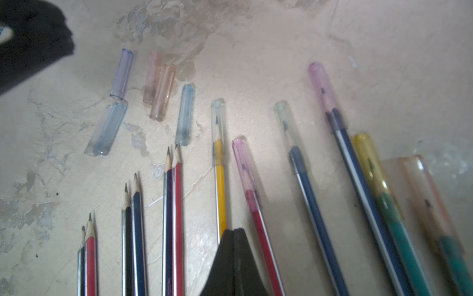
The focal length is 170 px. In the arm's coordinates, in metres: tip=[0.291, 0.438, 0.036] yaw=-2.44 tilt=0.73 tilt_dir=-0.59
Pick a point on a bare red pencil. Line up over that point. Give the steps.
Bare red pencil: pixel (91, 255)
Going straight down, the gripper lands at: (241, 233)
Offset right in the image ≈ -0.129 m
Offset up in the image ≈ -0.024 m
Image right, in the arm's axes = (cos(yaw), sin(yaw)) = (cos(-2.44), sin(-2.44)) = (-0.764, -0.645)
Image up, in the arm's axes = (-sin(yaw), cos(yaw)) = (0.645, -0.764)
Move = offset right * image right + offset up * image up = -0.129 * (-0.764, -0.645) + (-0.024) * (0.645, -0.764) = (0.083, 0.102) m
New position = tip + move = (0.291, 0.438) + (0.083, 0.102) = (0.374, 0.540) m
Distance to move = sqrt(0.083^2 + 0.102^2) = 0.132 m
Lined up already (within 0.02 m)? 0.132 >= 0.02, so no
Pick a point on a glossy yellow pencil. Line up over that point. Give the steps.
Glossy yellow pencil: pixel (217, 105)
Going straight down, the gripper lands at: (241, 233)
Offset right in the image ≈ -0.019 m
Offset up in the image ≈ 0.089 m
Image right, in the arm's axes = (cos(yaw), sin(yaw)) = (cos(-2.44), sin(-2.44)) = (-0.764, -0.645)
Image up, in the arm's axes = (-sin(yaw), cos(yaw)) = (0.645, -0.764)
Move = offset right * image right + offset up * image up = -0.019 * (-0.764, -0.645) + 0.089 * (0.645, -0.764) = (0.072, -0.056) m
New position = tip + move = (0.291, 0.438) + (0.072, -0.056) = (0.363, 0.382) m
Distance to move = sqrt(0.072^2 + (-0.056)^2) = 0.091 m
Lined up already (within 0.02 m)? 0.091 >= 0.02, so no
